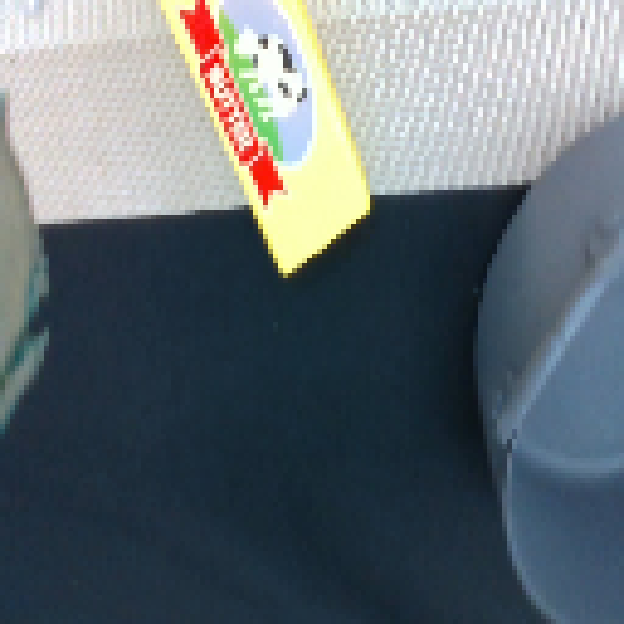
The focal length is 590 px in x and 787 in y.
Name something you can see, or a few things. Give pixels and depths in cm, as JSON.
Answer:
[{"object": "butter block", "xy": [275, 124], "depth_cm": 18.4}]

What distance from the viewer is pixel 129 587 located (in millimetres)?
255

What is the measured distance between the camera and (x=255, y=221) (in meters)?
0.202

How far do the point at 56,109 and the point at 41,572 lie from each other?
149 mm

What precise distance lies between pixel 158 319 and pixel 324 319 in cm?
5.9

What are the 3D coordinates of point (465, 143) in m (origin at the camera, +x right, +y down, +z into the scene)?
(0.049, -0.042, 0.191)

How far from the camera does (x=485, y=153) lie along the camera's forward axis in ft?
0.632

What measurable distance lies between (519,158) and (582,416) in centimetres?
8.4

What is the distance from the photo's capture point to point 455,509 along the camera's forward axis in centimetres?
24.3

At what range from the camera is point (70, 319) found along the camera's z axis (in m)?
0.213

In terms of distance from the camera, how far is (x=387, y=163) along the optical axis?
19.4 centimetres

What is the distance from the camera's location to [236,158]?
187 mm

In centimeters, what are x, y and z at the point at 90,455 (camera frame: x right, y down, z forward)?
(-8.6, 4.0, 23.2)

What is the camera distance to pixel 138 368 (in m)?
0.219
